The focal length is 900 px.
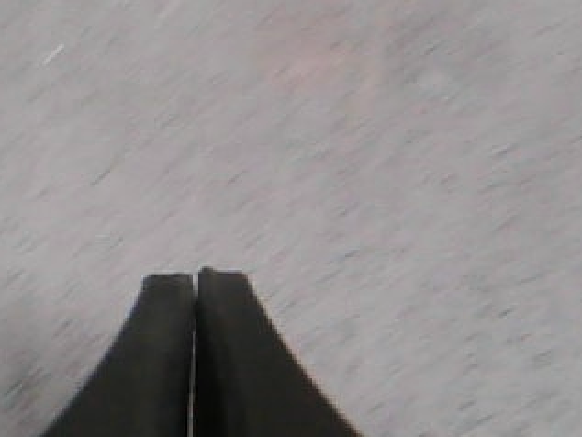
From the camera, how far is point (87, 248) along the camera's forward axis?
294mm

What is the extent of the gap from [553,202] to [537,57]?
8.4 centimetres

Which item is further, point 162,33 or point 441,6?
point 441,6

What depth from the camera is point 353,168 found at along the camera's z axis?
1.102ft

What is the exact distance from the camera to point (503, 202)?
337 mm

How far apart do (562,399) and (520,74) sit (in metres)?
0.151

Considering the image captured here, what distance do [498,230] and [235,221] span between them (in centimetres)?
9.2

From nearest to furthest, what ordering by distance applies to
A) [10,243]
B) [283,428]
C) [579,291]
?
1. [283,428]
2. [10,243]
3. [579,291]

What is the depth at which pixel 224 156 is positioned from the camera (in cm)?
32.9

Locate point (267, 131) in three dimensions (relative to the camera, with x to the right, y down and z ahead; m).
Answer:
(-0.009, -0.033, 0.341)

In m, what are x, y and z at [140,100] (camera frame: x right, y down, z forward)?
(-0.058, -0.045, 0.342)

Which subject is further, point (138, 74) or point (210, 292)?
point (138, 74)

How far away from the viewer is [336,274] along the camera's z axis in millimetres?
303

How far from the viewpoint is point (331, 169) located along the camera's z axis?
1.094ft

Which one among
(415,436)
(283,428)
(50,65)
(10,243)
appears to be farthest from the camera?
(50,65)

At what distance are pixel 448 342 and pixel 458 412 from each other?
0.024 meters

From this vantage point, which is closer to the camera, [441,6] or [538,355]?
[538,355]

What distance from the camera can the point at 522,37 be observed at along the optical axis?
15.87 inches

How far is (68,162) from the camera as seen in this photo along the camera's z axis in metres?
0.316

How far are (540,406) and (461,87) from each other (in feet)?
0.461

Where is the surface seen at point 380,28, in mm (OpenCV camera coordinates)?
(39, -82, 392)

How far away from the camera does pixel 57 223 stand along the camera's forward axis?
0.298 m
